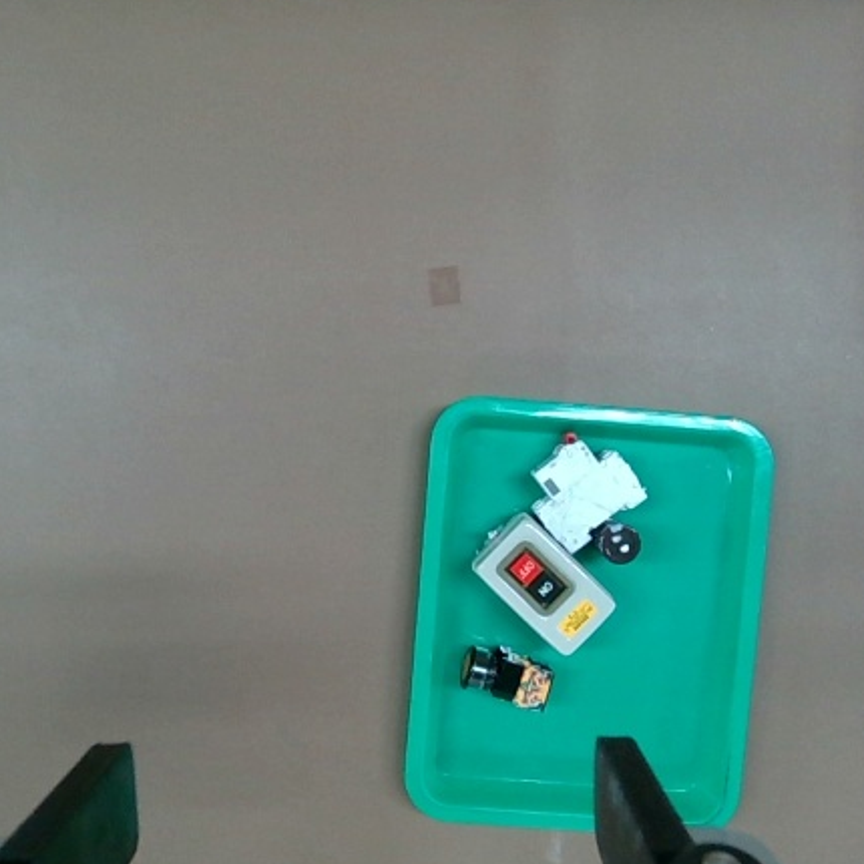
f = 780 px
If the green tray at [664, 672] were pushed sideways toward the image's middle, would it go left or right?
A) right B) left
B) left
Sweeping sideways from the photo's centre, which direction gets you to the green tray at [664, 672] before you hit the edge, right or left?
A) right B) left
A) right
